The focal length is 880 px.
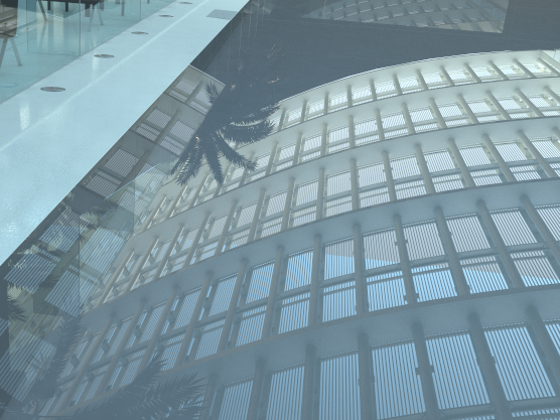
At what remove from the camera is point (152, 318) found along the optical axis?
3.34m

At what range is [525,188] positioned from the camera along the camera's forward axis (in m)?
5.57

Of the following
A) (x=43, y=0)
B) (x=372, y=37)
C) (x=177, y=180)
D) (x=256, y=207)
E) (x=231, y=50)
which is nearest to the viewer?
(x=256, y=207)

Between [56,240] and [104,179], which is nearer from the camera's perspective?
[56,240]

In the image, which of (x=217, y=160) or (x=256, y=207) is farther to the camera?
(x=217, y=160)

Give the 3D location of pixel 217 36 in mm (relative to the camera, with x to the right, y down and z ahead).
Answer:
(-760, -2018, 10723)

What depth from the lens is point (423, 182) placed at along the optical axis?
5.50 meters

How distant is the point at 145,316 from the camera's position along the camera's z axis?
3348 millimetres

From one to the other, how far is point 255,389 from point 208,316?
57 cm

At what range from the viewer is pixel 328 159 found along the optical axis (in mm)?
5827

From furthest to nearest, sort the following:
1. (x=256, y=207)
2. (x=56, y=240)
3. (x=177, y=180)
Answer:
1. (x=177, y=180)
2. (x=256, y=207)
3. (x=56, y=240)

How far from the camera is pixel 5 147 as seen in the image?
17.5 ft

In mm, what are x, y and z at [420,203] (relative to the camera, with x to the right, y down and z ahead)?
(779, -23, 5086)

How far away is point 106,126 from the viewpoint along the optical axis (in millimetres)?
6129

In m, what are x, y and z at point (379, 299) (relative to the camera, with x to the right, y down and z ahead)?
(0.41, 0.38, 3.74)

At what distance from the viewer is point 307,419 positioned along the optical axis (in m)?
2.76

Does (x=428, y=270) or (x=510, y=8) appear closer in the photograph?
(x=428, y=270)

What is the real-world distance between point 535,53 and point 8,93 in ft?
23.2

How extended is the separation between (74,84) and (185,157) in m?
2.09

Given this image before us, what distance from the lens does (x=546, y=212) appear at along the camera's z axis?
16.9ft

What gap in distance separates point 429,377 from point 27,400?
1.40 metres

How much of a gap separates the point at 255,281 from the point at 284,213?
974 mm

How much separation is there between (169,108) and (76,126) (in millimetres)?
1032
